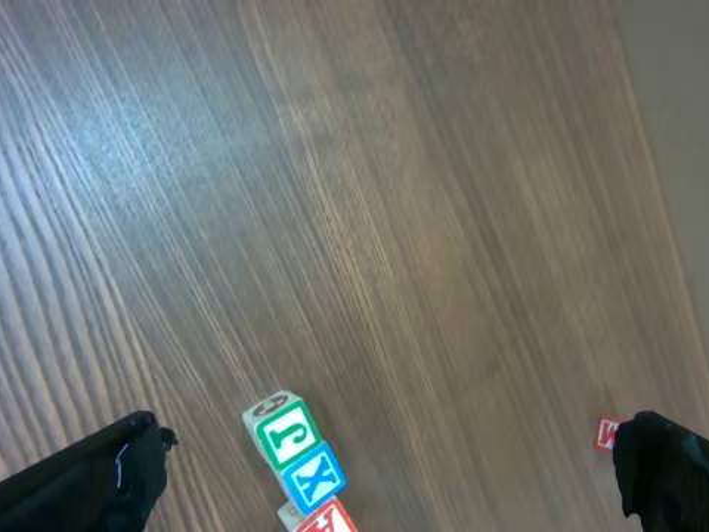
**What does the green-faced cube at x=276, y=420 measure across (millimeters)? Digits only.**
32

